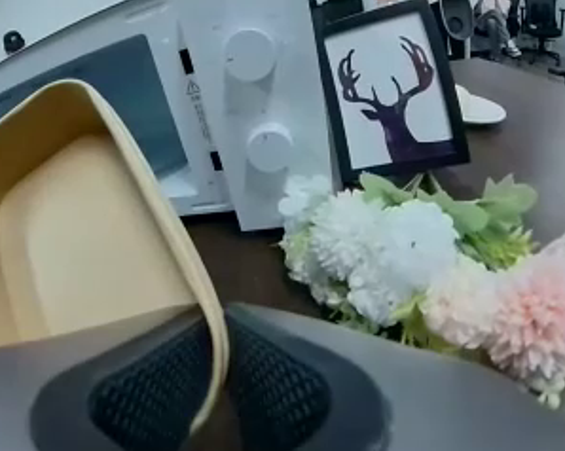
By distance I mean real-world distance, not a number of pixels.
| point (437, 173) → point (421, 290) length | 25.4 cm |
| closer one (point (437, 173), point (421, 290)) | point (421, 290) |
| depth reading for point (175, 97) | 23.8 cm |
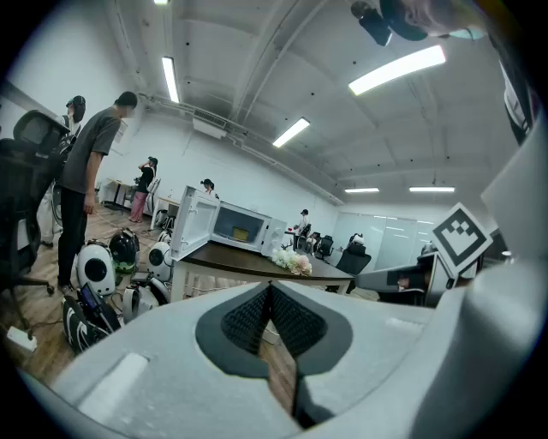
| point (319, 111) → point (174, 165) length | 419.9 cm |
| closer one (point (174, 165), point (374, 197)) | point (174, 165) |
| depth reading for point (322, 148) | 381.0 cm |
